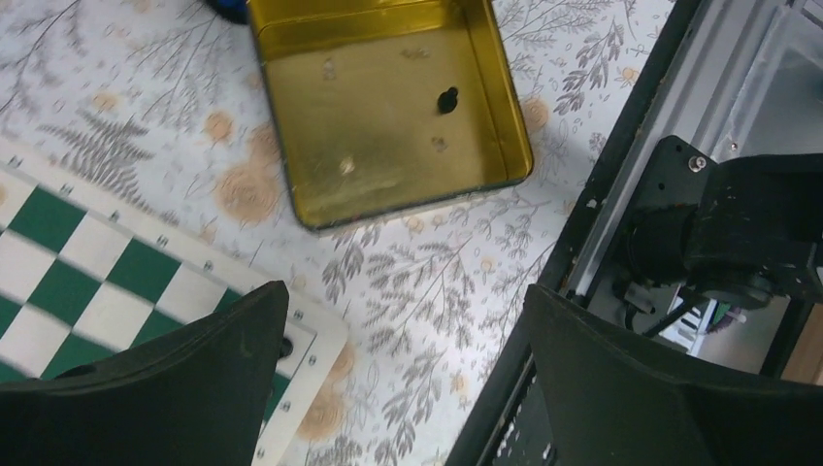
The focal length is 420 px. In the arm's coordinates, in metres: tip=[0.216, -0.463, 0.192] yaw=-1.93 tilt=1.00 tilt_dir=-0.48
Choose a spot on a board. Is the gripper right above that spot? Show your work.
Board: at (110, 279)
Going straight down, the gripper lands at: (366, 287)
Gap right in the picture: about -0.180 m
Gap up in the picture: about 0.005 m
Picture right, in the arm's axes = (cos(yaw), sin(yaw)) = (cos(-1.93), sin(-1.93)) = (-0.352, -0.936)
Picture up, in the arm's axes = (-sin(yaw), cos(yaw)) = (0.936, -0.352)
Move = gap right * picture right + gap up * picture up = -0.180 * (-0.352, -0.936) + 0.005 * (0.936, -0.352) = (0.068, 0.167) m
Goal = tip + move = (0.216, -0.463) + (0.068, 0.167) = (0.284, -0.296) m
Length of the move = sqrt(0.068^2 + 0.167^2) = 0.180 m
Lined up (within 0.02 m)? 0.180 >= 0.02, so no
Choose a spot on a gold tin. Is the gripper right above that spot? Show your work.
Gold tin: at (364, 58)
Going straight down, the gripper lands at: (366, 287)
Gap right in the picture: about -0.005 m
Gap up in the picture: about 0.182 m
Picture right, in the arm's axes = (cos(yaw), sin(yaw)) = (cos(-1.93), sin(-1.93)) = (-0.352, -0.936)
Picture up, in the arm's axes = (-sin(yaw), cos(yaw)) = (0.936, -0.352)
Move = gap right * picture right + gap up * picture up = -0.005 * (-0.352, -0.936) + 0.182 * (0.936, -0.352) = (0.172, -0.059) m
Goal = tip + move = (0.216, -0.463) + (0.172, -0.059) = (0.388, -0.522) m
Length of the move = sqrt(0.172^2 + (-0.059)^2) = 0.182 m
Lined up (within 0.02 m)? 0.182 >= 0.02, so no
